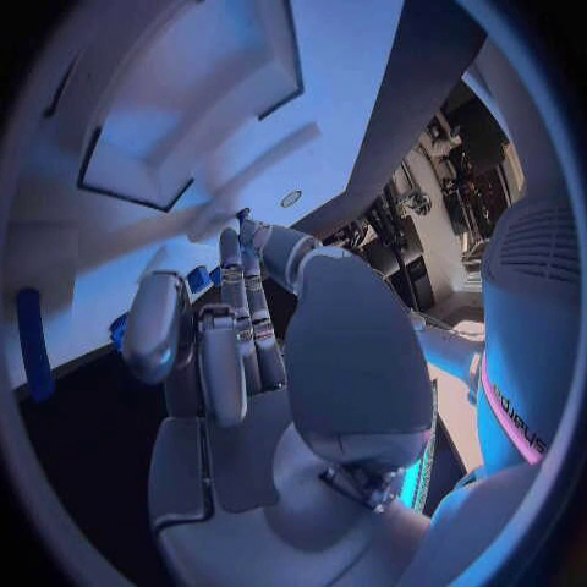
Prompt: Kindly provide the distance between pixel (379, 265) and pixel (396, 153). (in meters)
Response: Around 1.311 m, point to point.

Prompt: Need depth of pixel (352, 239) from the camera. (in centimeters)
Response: It's 139.9 cm away.

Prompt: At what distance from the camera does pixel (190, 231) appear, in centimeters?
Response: About 11.0 cm.

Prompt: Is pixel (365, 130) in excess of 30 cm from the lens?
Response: no

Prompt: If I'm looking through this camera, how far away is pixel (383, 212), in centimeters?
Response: Approximately 50.1 cm.

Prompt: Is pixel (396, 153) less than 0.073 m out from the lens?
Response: no

